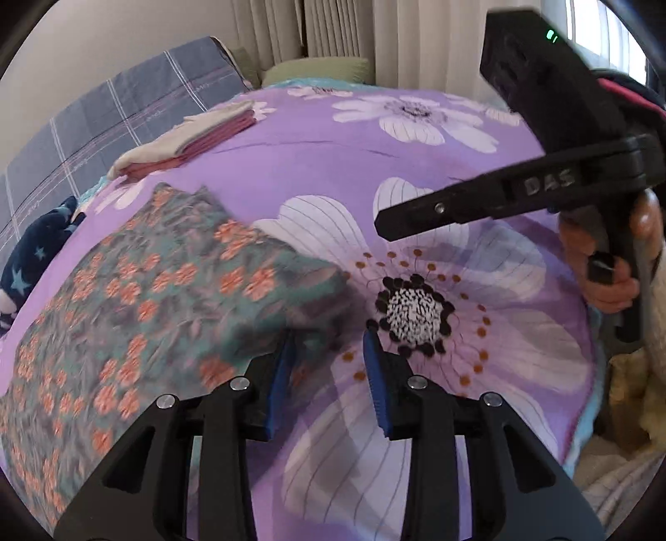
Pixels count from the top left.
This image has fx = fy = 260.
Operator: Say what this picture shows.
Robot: A gripper's black and blue fingers reach toward fabric on a bed while a hand holds another black device at the right.
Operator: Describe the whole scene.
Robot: A bed is covered in a purple sheet with large white flowers, and a crumpled floral cloth lies on it near folded fabrics and a dark star-patterned item. Gripper fingers with blue tips come in from the bottom, and a person's hand holds a black device on the right. Pale curtains hang in the background.
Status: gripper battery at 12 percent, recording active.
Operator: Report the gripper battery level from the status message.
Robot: 12 percent
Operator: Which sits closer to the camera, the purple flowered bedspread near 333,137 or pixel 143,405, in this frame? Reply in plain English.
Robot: Between the purple flowered bedspread near 333,137 and pixel 143,405, the one more in the foreground is pixel 143,405.
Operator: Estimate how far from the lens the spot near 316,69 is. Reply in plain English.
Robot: The depth of the spot near 316,69 is 808 mm.
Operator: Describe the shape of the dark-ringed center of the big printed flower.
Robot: It is roughly round.
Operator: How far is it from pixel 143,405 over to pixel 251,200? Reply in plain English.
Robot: From pixel 143,405 to pixel 251,200 it is 181 mm.
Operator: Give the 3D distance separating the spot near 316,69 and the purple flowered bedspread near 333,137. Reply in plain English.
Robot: A string stretched from the spot near 316,69 to the purple flowered bedspread near 333,137 would measure 872 mm.
